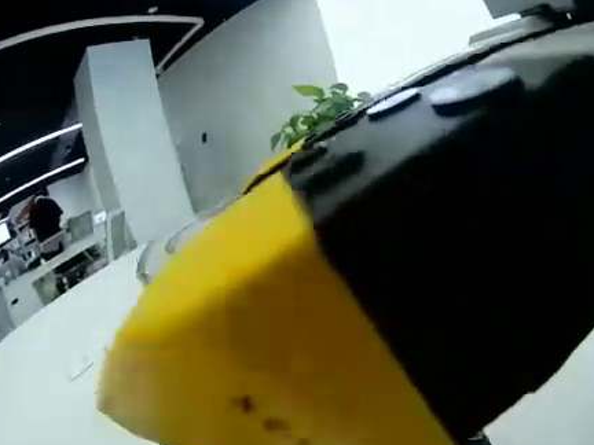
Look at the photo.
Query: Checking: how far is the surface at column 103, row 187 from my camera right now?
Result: 247.9 cm
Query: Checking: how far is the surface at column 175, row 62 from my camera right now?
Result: 328.7 cm
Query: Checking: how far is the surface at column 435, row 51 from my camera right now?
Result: 179.9 cm
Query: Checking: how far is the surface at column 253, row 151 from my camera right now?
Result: 301.9 cm
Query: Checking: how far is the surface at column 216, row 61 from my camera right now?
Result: 291.2 cm
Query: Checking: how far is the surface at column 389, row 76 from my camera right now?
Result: 206.9 cm
